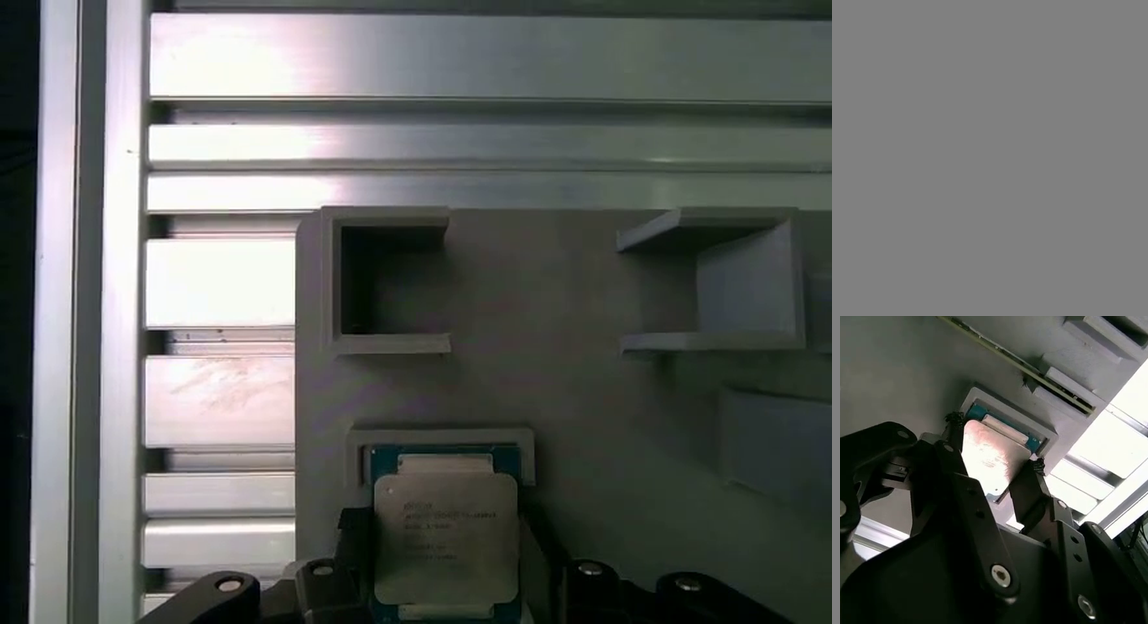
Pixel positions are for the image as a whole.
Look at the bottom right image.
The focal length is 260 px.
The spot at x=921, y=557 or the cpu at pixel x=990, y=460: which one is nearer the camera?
The spot at x=921, y=557
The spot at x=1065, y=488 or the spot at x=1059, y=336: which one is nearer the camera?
The spot at x=1059, y=336
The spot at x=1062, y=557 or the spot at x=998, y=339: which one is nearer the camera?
The spot at x=1062, y=557
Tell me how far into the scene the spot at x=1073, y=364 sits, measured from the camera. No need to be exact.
140 mm
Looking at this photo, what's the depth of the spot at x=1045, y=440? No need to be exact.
153 mm
